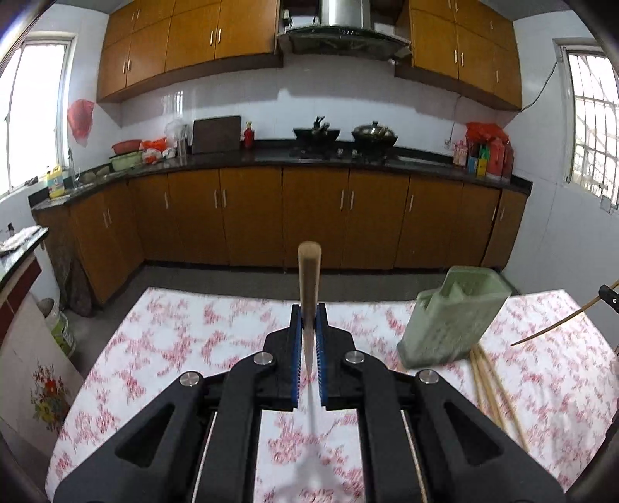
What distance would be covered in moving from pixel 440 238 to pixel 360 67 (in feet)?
4.72

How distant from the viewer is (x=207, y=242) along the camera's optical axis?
4.921ft

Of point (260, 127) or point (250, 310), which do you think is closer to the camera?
point (250, 310)

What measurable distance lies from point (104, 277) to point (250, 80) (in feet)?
5.79

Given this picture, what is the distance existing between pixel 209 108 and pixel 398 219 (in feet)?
5.51

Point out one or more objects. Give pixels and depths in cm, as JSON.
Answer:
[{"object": "table", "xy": [186, 341], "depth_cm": 33.1}, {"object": "green holder", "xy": [451, 321], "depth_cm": 25.2}]

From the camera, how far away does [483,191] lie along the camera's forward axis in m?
1.30

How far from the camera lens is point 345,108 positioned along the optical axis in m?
1.58

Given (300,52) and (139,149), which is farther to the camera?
(139,149)

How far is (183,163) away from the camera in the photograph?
52.57 inches

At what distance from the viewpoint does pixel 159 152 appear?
1587 millimetres

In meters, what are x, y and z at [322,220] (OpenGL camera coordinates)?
(0.086, 0.186, -1.435)

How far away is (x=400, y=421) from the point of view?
0.162 feet

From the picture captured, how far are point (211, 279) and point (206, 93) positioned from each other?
4.890 feet

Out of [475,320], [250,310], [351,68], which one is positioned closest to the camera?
[475,320]

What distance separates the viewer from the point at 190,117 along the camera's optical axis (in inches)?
62.57

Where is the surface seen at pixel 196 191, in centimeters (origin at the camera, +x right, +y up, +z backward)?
(-69.2, 37.0, -133.0)

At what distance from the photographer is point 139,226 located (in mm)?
1435
